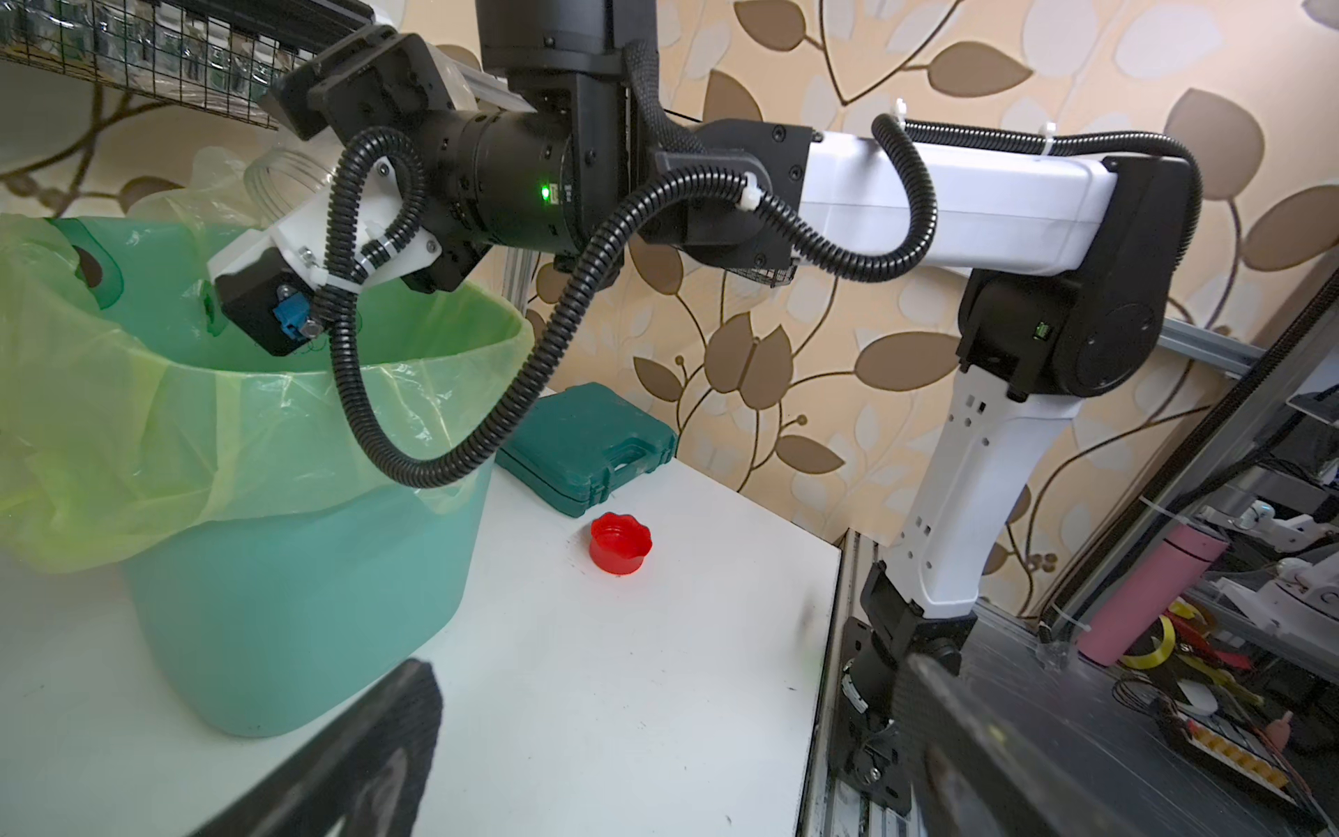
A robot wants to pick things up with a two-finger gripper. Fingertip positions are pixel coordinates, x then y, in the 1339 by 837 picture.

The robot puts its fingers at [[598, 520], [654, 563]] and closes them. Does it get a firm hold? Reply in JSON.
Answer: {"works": true}

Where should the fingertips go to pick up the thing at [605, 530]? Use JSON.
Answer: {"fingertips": [[581, 536], [653, 561]]}

